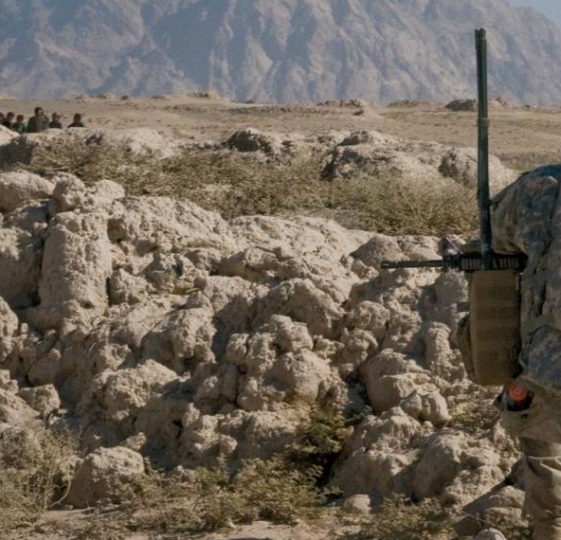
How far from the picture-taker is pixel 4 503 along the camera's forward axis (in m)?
6.15

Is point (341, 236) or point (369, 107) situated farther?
point (369, 107)

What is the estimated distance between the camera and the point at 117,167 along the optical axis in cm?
1082

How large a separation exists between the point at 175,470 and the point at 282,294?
1.16 metres

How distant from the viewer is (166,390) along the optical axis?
22.4ft

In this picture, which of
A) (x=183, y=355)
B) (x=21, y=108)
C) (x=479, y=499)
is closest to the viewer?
(x=479, y=499)

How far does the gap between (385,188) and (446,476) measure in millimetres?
4622

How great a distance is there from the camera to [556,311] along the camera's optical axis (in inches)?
172

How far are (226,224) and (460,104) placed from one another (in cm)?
2361

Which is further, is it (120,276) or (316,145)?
(316,145)

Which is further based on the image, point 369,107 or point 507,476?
point 369,107

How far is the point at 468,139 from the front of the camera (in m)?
21.9

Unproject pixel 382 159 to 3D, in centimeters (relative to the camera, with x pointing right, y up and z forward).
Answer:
(86, 93, 1148)

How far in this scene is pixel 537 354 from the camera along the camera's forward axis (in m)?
4.46

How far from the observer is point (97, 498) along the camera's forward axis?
20.7ft

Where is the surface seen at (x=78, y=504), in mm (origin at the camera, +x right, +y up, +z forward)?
(-921, -1068, 6315)

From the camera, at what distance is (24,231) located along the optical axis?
7.87 m

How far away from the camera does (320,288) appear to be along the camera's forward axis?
7.10 metres

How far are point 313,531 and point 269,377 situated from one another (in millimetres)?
1137

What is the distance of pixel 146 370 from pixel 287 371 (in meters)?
0.75

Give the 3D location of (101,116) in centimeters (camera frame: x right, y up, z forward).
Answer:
(-353, 304, 2707)

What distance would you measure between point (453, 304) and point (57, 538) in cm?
227

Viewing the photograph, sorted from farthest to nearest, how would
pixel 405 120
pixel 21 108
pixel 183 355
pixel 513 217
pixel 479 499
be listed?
pixel 21 108, pixel 405 120, pixel 183 355, pixel 479 499, pixel 513 217
